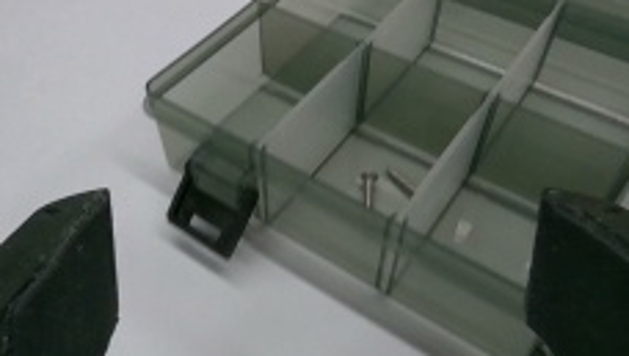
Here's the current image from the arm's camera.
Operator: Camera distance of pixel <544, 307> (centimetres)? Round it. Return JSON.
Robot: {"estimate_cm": 10}
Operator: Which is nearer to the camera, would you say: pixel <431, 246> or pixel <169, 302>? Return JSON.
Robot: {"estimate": "pixel <431, 246>"}
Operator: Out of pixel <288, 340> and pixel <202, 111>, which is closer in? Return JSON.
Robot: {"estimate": "pixel <288, 340>"}
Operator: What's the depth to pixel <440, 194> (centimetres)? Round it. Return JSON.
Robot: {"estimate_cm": 20}
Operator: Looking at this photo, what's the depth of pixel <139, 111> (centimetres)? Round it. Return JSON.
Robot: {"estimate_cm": 25}
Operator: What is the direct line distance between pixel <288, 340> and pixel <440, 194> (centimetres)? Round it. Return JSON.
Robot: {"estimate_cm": 7}
